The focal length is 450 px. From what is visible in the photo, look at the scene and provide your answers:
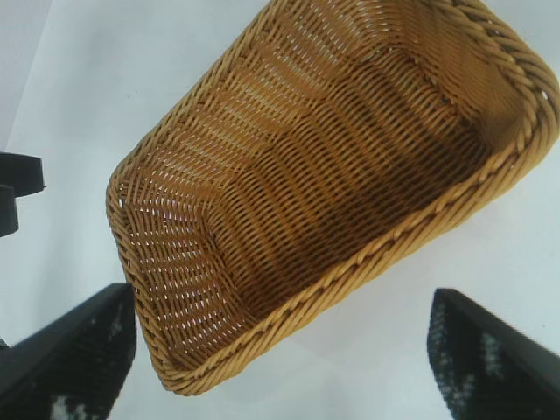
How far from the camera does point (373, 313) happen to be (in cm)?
29.5

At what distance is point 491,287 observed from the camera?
26.1 centimetres

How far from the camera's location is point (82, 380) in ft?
0.301

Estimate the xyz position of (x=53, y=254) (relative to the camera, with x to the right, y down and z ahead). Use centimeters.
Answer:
(-25.4, 6.0, 50.2)

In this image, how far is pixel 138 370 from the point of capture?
401 millimetres

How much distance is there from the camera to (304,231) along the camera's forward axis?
13.14 inches

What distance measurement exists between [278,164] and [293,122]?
0.115ft

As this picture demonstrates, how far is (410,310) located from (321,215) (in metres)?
0.090

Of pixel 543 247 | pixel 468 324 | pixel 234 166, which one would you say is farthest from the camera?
pixel 234 166

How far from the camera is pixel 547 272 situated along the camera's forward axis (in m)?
0.248

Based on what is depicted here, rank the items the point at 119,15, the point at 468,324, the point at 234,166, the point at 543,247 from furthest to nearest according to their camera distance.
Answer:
the point at 119,15 → the point at 234,166 → the point at 543,247 → the point at 468,324

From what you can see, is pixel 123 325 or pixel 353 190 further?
pixel 353 190

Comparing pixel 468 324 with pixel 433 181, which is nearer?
pixel 468 324

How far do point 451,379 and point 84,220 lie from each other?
1.494 feet

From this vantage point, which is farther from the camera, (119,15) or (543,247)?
(119,15)

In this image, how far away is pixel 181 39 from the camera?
0.459 m

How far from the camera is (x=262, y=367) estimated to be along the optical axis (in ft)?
1.082

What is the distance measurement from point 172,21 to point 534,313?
0.420m

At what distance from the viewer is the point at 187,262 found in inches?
13.70

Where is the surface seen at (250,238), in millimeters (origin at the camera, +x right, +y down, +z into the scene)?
(-26, 31, 358)

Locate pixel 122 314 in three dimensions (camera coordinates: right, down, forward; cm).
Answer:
(-3.9, 2.8, 10.9)

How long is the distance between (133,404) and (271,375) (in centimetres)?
15.1

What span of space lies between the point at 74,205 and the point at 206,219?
20.6 cm
